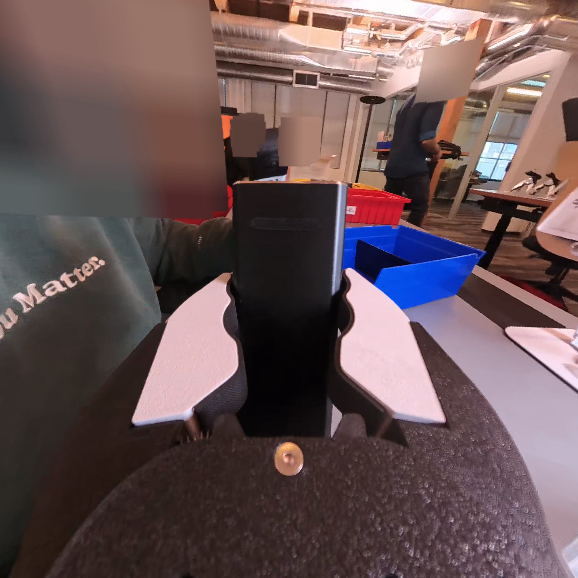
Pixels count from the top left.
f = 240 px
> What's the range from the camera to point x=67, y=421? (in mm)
197 millimetres
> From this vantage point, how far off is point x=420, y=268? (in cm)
39.6 centimetres
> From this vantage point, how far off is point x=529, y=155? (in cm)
384.7 centimetres
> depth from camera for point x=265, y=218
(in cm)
10.0 centimetres
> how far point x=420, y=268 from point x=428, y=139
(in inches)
89.0 inches
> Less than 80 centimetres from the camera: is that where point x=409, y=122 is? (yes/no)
no
